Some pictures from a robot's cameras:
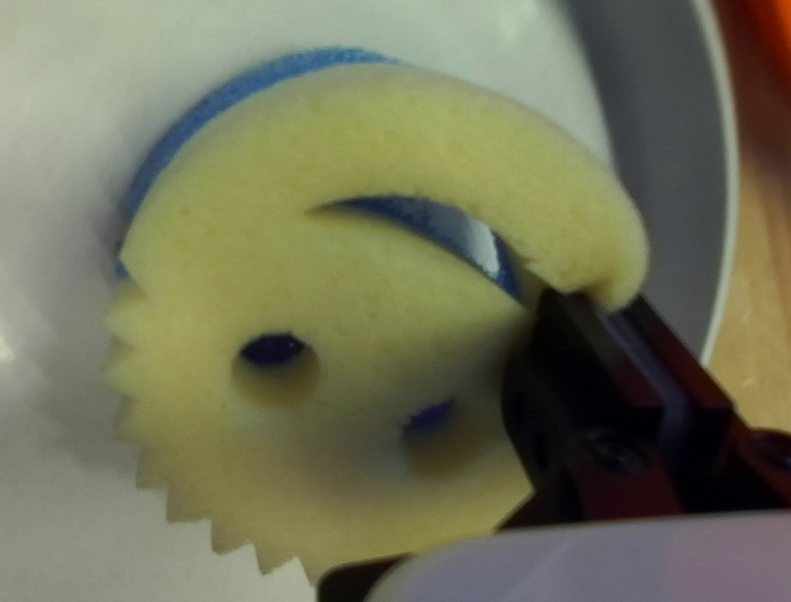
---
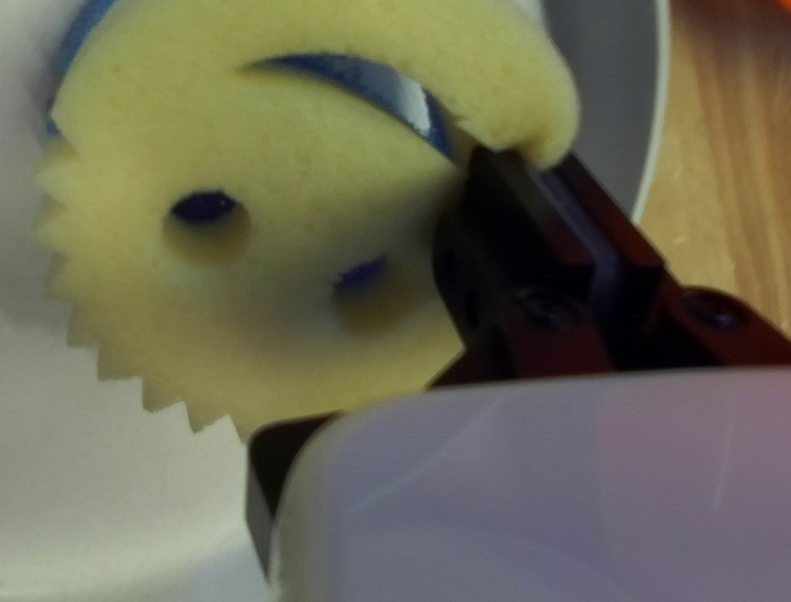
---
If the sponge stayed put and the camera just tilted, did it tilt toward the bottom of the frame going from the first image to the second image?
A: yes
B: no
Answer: A
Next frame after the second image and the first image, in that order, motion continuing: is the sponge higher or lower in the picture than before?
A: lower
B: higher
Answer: A
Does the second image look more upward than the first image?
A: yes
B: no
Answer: B
